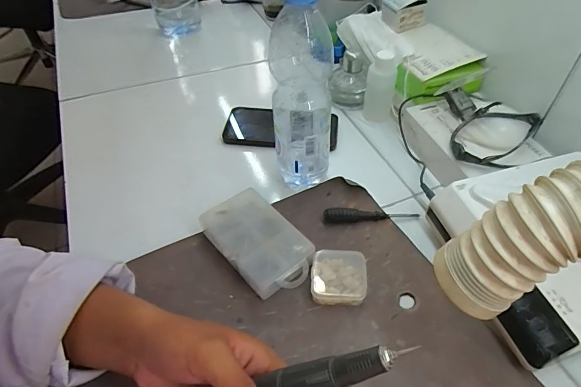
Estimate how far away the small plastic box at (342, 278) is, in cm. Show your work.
Edge pixels: (310, 278), (367, 278)
Real span parallel to the image plane ≈ 6.0 cm
Span in pixels = 367 − 310 = 57 px
Focal length ≈ 370 px
Distance from the camera = focal length × real span / span in pixels = 370 × 6.0 / 57 = 38.9 cm
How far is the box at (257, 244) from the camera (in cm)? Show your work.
Edge pixels: (225, 201), (299, 285)
Real span parallel to the image plane ≈ 12.4 cm
Span in pixels = √((299 − 225)² + (285 − 201)²) = 112 px
Distance from the camera = focal length × real span / span in pixels = 370 × 12.4 / 112 = 41.0 cm
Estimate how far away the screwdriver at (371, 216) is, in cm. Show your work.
Edge pixels: (322, 216), (419, 216)
Real span parallel to the image plane ≈ 11.6 cm
Span in pixels = 419 − 322 = 97 px
Distance from the camera = focal length × real span / span in pixels = 370 × 11.6 / 97 = 44.2 cm
